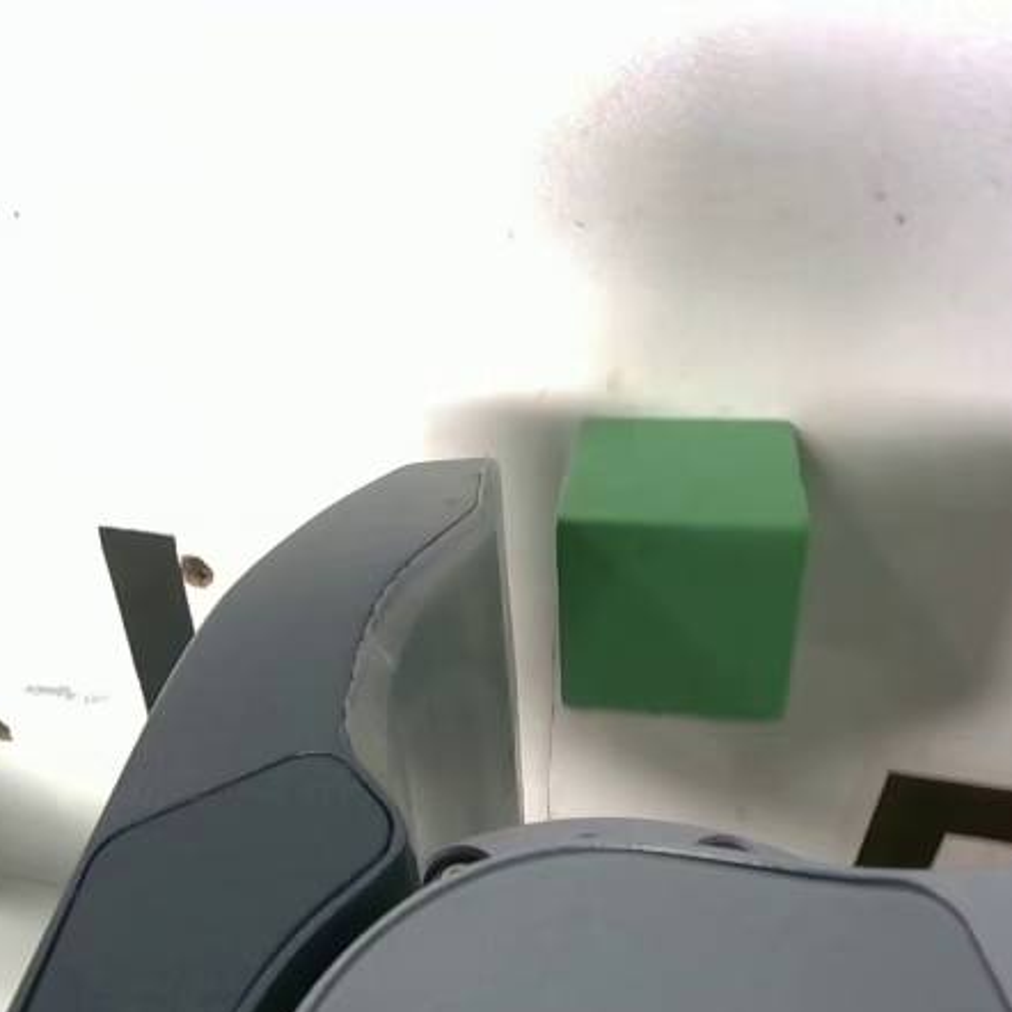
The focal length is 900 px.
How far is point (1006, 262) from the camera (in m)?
0.146
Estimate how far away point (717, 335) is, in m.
0.162
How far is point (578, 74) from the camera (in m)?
0.144
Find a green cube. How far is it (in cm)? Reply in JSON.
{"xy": [683, 562], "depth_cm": 13.6}
